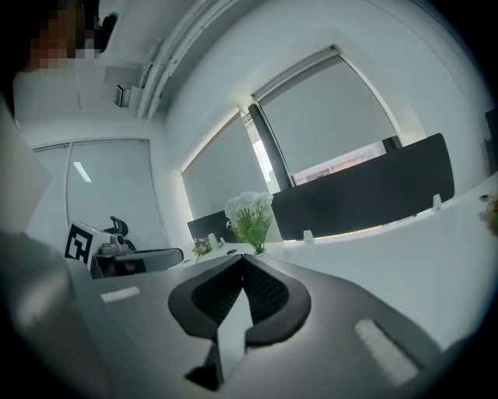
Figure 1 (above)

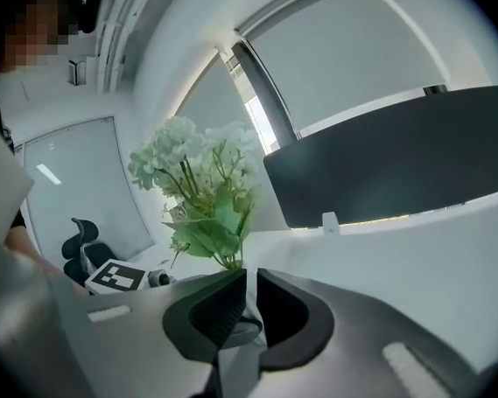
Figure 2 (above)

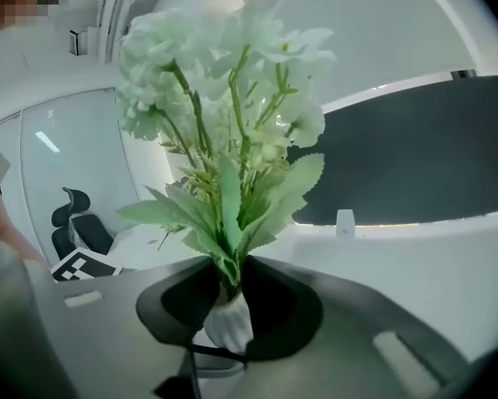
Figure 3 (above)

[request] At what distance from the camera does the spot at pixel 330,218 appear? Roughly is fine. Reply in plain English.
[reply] Approximately 291 mm.
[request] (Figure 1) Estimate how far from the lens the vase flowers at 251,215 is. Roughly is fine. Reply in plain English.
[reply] Close to 289 mm.
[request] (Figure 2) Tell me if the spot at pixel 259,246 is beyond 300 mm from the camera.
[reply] Yes
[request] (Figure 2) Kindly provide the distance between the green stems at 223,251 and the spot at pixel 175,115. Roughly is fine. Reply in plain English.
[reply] Estimated: 1200 mm.
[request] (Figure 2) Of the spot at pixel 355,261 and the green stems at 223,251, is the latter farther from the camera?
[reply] No
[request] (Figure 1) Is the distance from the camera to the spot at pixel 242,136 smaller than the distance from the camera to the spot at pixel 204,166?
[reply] Yes
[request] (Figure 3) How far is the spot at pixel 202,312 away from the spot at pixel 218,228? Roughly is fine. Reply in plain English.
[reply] Straight line: 59 mm.
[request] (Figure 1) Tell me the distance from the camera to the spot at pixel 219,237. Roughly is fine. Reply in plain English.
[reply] Its depth is about 902 mm.
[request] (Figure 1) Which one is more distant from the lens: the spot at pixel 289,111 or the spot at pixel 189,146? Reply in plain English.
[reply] The spot at pixel 189,146 sits farther back.
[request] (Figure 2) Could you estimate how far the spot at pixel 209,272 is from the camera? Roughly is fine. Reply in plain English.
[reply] About 366 mm.
